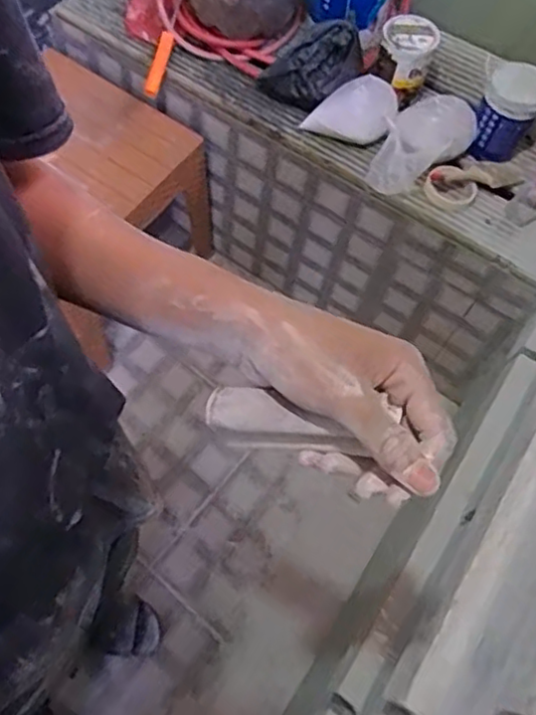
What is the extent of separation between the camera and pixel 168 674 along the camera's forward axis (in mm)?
1306

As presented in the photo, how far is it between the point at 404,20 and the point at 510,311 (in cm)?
58.3

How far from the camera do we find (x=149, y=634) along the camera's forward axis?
1.330 metres

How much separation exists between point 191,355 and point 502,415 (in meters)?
0.757

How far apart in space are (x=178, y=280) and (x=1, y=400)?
0.393 feet

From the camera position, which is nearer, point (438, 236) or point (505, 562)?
point (505, 562)

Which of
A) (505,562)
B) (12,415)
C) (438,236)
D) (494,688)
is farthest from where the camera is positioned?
(438,236)

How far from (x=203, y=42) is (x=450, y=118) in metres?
0.520

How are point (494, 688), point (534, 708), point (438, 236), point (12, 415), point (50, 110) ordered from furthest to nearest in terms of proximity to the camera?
point (438, 236), point (494, 688), point (534, 708), point (50, 110), point (12, 415)

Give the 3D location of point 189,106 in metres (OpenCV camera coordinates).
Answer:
(-0.165, -0.527, 1.291)

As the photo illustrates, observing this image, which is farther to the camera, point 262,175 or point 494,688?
point 262,175

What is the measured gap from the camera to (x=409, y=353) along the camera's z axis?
35.6cm

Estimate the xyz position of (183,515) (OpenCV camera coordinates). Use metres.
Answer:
(-0.189, 0.341, 1.446)

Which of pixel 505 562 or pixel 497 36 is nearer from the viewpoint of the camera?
pixel 505 562

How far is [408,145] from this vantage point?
117.1 centimetres

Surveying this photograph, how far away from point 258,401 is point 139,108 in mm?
1103

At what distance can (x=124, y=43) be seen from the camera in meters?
1.269

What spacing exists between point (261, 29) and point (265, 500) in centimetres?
99.5

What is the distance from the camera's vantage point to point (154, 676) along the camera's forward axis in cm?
129.7

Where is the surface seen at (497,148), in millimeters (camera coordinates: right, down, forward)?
(448, -412, 1244)

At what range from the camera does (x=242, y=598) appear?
1387 millimetres

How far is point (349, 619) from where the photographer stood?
1332mm

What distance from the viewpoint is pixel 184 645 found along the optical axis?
52.33 inches
